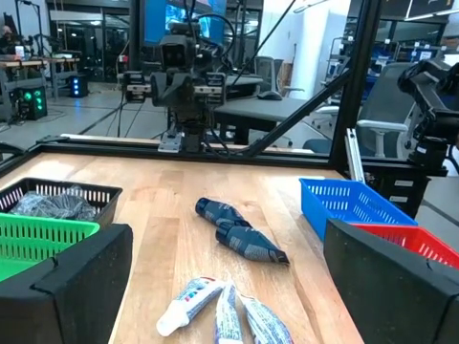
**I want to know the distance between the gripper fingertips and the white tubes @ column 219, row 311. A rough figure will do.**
About 20 centimetres.

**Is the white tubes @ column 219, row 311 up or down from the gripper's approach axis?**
Down.

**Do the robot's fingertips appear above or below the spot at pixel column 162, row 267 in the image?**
Above.

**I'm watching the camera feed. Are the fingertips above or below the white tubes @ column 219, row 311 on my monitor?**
Above.

